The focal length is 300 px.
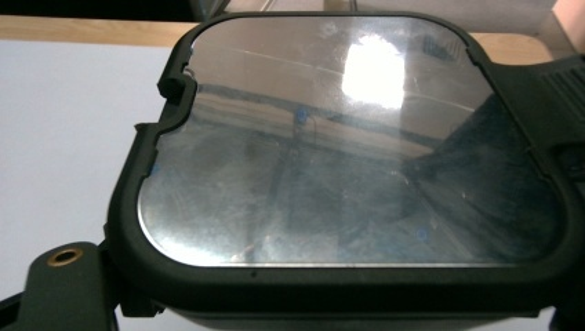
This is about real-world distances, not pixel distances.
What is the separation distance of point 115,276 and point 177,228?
0.02 metres

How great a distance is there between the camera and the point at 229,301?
6.3cm

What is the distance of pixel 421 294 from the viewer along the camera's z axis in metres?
0.06

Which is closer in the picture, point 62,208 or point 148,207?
point 148,207

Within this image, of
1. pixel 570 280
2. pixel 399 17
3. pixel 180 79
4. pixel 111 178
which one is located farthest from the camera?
pixel 111 178

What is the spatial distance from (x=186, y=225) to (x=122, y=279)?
1.9cm

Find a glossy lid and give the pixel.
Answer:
(345, 145)

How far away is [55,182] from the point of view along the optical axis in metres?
0.22

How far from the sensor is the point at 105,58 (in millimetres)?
329

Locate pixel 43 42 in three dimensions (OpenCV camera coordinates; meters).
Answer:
(-0.306, -0.154, 0.367)

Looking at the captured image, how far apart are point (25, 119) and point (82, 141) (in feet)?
0.25

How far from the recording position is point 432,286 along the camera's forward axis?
6.3 cm

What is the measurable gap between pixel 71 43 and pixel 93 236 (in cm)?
29.5

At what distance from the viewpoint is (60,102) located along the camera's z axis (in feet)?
0.92

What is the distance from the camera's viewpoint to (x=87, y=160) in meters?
0.23

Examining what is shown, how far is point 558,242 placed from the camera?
0.07 meters

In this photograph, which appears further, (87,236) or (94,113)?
(94,113)

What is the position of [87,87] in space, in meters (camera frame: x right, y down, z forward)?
(-0.201, -0.078, 0.294)
